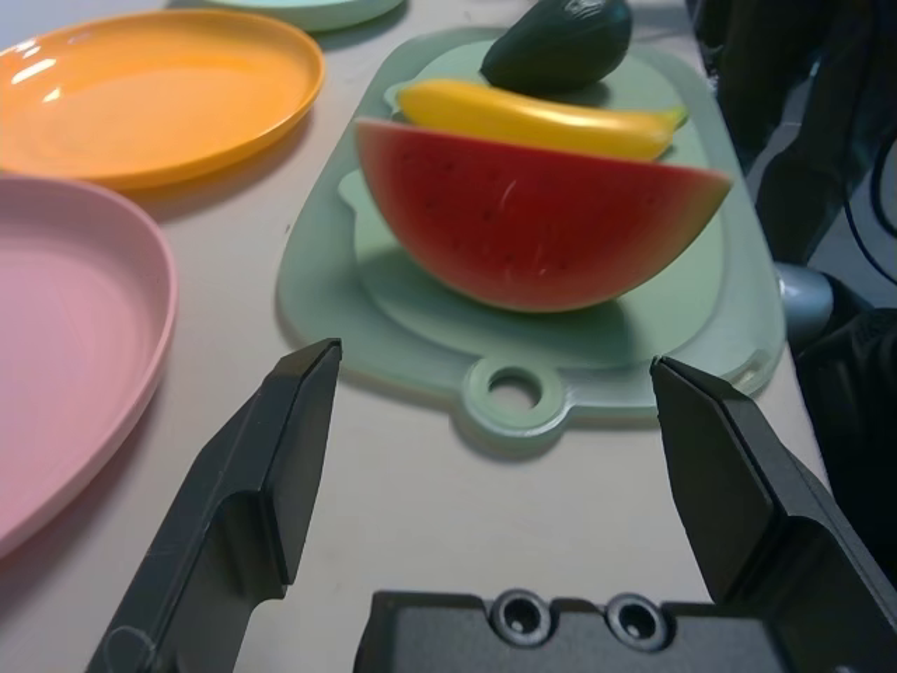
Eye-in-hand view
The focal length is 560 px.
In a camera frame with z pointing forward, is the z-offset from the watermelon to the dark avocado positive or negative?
positive
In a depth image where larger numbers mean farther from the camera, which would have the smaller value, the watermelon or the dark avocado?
the watermelon
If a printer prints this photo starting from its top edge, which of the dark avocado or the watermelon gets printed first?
the dark avocado
